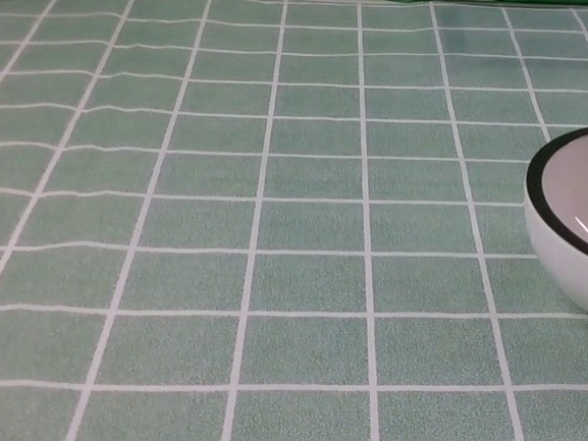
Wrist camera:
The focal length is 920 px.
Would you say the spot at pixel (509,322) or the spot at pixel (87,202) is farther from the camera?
The spot at pixel (87,202) is the more distant one.

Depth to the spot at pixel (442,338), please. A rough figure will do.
Depth: 13 inches.

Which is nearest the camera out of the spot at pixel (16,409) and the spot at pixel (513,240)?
Looks like the spot at pixel (16,409).

